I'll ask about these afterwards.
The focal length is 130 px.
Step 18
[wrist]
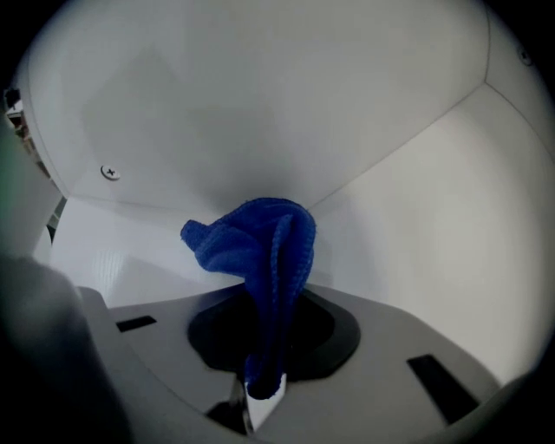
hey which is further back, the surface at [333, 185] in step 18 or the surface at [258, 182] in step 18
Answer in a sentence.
Of the pair the surface at [333, 185] in step 18 and the surface at [258, 182] in step 18, the one farther out is the surface at [333, 185] in step 18.
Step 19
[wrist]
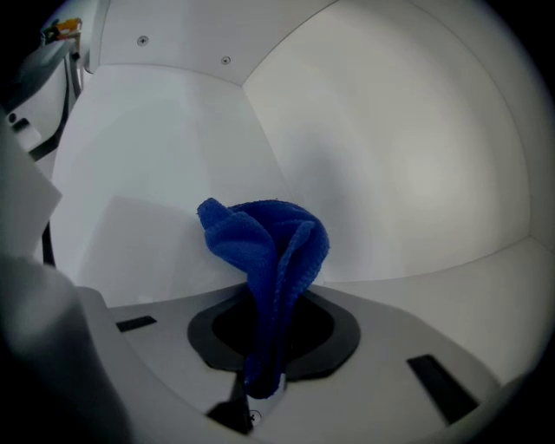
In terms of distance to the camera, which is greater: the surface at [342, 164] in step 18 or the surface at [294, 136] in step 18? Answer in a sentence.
Checking the surface at [342, 164] in step 18 against the surface at [294, 136] in step 18, the farther from the camera turns out to be the surface at [342, 164] in step 18.
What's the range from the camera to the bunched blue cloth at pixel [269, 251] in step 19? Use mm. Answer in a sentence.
Judging by eye, the bunched blue cloth at pixel [269, 251] in step 19 is 81 mm from the camera.
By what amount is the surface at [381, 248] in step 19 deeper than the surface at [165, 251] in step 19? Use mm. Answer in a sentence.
The surface at [381, 248] in step 19 sits deeper in the scene than the surface at [165, 251] in step 19, by 26 mm.
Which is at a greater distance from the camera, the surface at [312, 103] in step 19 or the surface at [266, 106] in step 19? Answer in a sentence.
Ranking the surface at [312, 103] in step 19 and the surface at [266, 106] in step 19 by depth, the farther comes out as the surface at [266, 106] in step 19.
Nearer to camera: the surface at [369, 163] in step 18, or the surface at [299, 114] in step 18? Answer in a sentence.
The surface at [369, 163] in step 18 and the surface at [299, 114] in step 18 differ in depth, and the closer of them is the surface at [299, 114] in step 18.
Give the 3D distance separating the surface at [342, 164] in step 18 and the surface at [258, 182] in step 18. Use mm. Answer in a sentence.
As the crow flies, the surface at [342, 164] in step 18 to the surface at [258, 182] in step 18 is 68 mm.
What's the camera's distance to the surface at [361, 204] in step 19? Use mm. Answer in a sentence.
The picture puts the surface at [361, 204] in step 19 at a depth of 125 mm.
